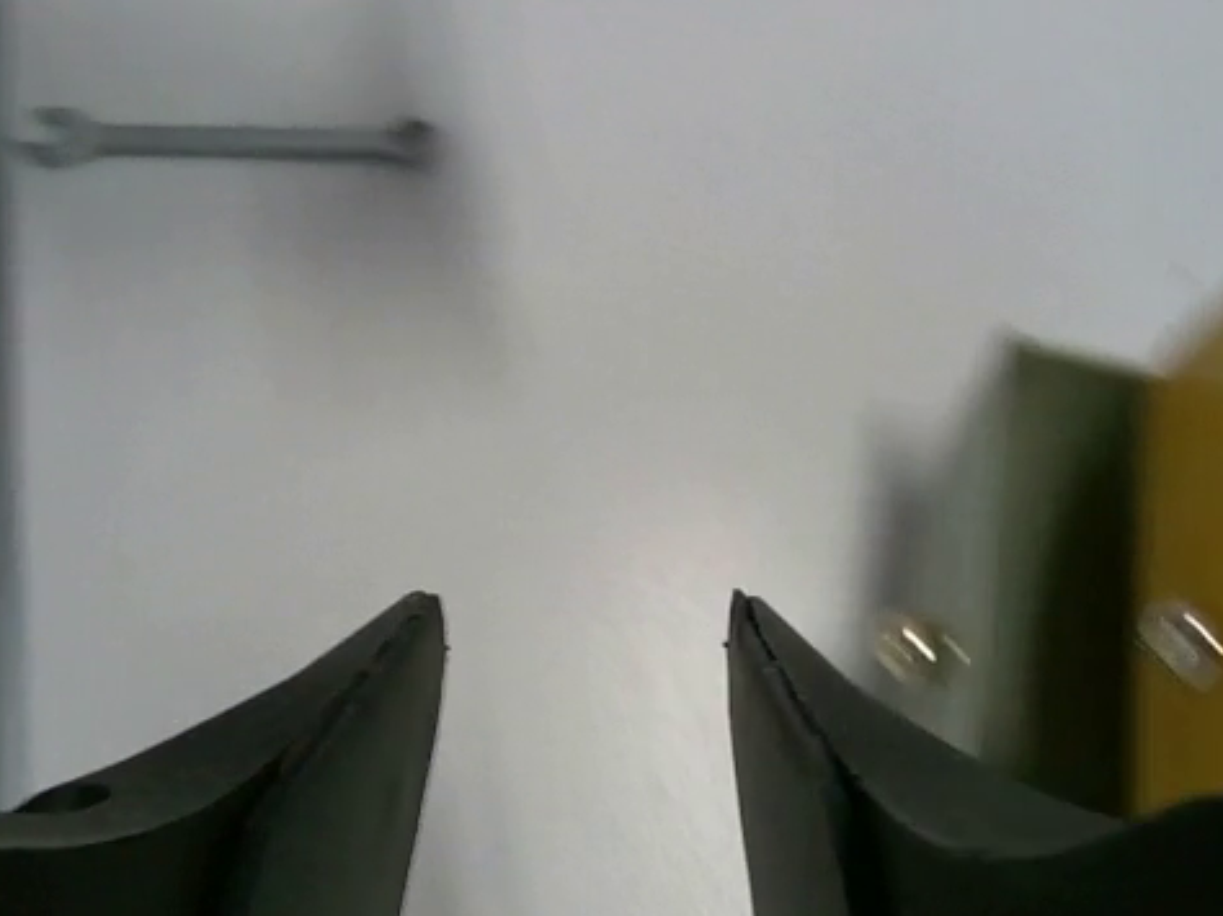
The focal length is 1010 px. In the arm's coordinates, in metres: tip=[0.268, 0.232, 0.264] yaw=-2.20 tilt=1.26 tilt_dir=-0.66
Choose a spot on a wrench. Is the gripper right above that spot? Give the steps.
Wrench: at (73, 143)
Going straight down, the gripper lands at: (550, 788)
Error right in the image ~ -0.228 m
Error up in the image ~ 0.283 m
Image right, in the arm's axes = (cos(yaw), sin(yaw)) = (cos(-2.20), sin(-2.20)) = (-0.589, -0.808)
Image up, in the arm's axes = (-sin(yaw), cos(yaw)) = (0.808, -0.589)
Move = error right * image right + error up * image up = -0.228 * (-0.589, -0.808) + 0.283 * (0.808, -0.589) = (0.363, 0.018) m
Target = tip + move = (0.268, 0.232) + (0.363, 0.018) = (0.631, 0.250) m
Length of the move = sqrt(0.363**2 + 0.018**2) = 0.363 m
Lined up (within 0.02 m)? 0.363 >= 0.02, so no
